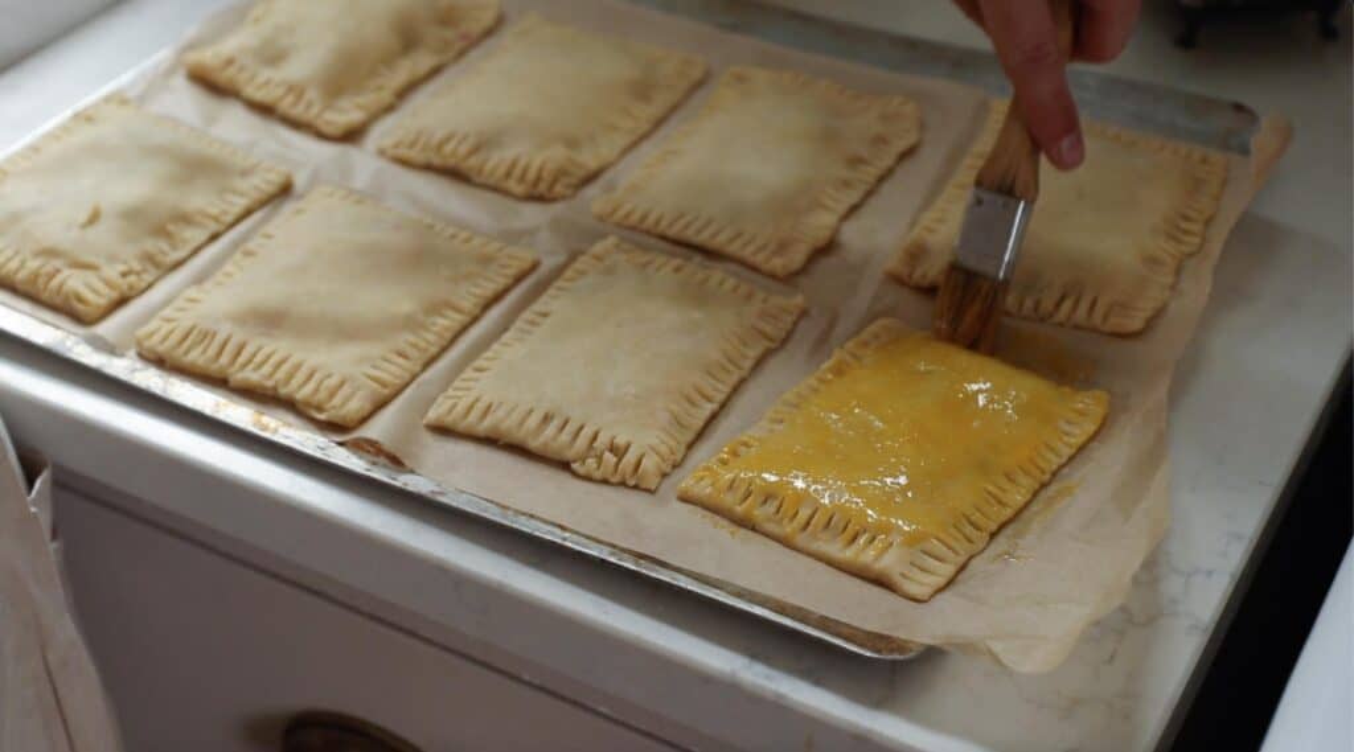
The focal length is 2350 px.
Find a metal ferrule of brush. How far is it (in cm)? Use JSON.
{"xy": [992, 233], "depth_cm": 70.8}
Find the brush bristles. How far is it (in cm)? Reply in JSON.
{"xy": [968, 308], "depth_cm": 72.0}
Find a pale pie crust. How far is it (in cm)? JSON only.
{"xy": [897, 457], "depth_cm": 67.3}
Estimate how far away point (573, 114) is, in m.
0.828
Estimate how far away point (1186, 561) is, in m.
0.658
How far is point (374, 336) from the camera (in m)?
0.732
